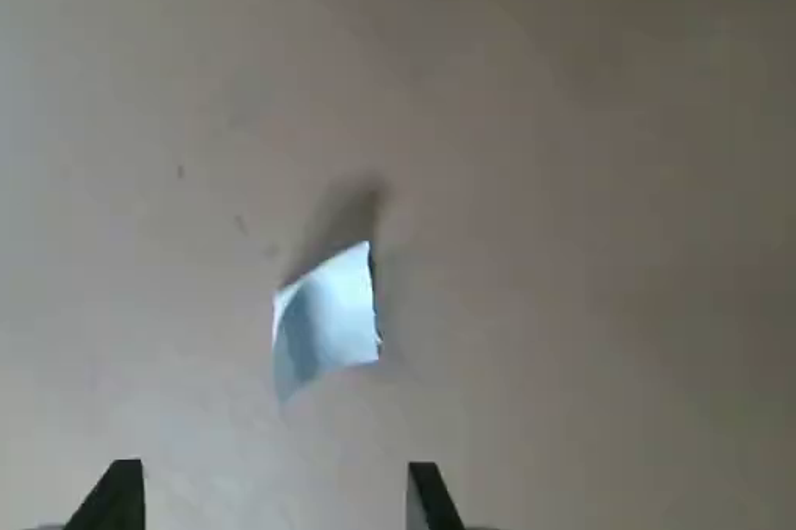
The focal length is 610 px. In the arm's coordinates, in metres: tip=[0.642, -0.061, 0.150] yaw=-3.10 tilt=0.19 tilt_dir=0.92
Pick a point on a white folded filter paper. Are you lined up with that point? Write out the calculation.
White folded filter paper: at (327, 318)
Going straight down, the gripper lands at: (329, 307)
Offset right in the image ≈ -0.001 m
Offset up in the image ≈ -0.005 m
Image right, in the arm's axes = (cos(yaw), sin(yaw)) = (cos(-3.10), sin(-3.10)) = (-0.999, -0.042)
Image up, in the arm's axes = (-sin(yaw), cos(yaw)) = (0.042, -0.999)
Move = offset right * image right + offset up * image up = -0.001 * (-0.999, -0.042) + (-0.005) * (0.042, -0.999) = (0.001, 0.005) m
Goal = tip + move = (0.642, -0.061) + (0.001, 0.005) = (0.643, -0.056) m
Length of the move = sqrt(0.001^2 + 0.005^2) = 0.005 m
Lined up (within 0.02 m)? 0.005 < 0.02, so yes
